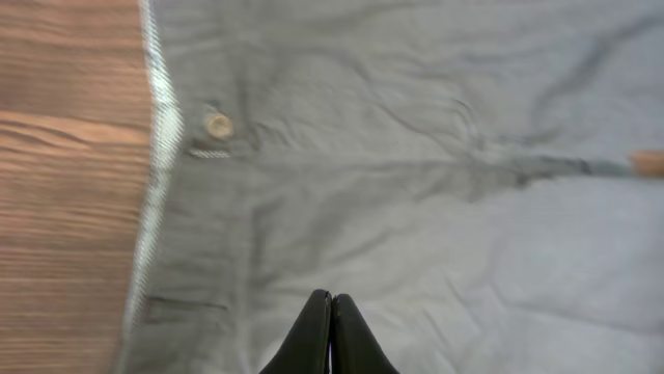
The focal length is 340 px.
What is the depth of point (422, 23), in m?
0.24
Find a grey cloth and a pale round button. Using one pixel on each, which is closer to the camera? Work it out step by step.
Grey cloth: at (418, 186), depth ≈ 25.5 cm
Pale round button: at (220, 124), depth ≈ 21.5 cm
Compare the depths: 21.5 < 25.5
Closer to the camera: pale round button
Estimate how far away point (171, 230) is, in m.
0.22
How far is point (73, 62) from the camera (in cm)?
19.2
